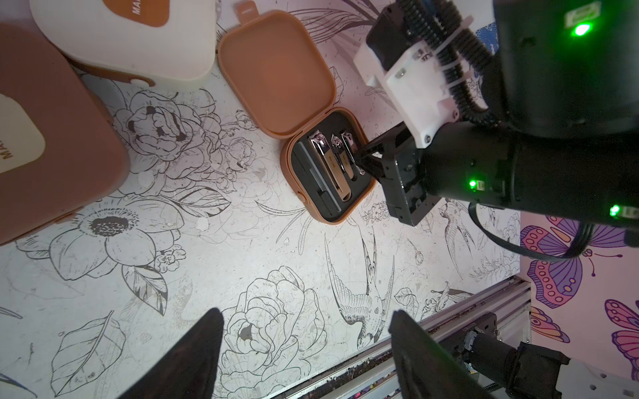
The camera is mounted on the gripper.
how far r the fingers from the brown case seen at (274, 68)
0.230 metres
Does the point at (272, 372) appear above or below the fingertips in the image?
below
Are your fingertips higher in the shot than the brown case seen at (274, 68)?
no
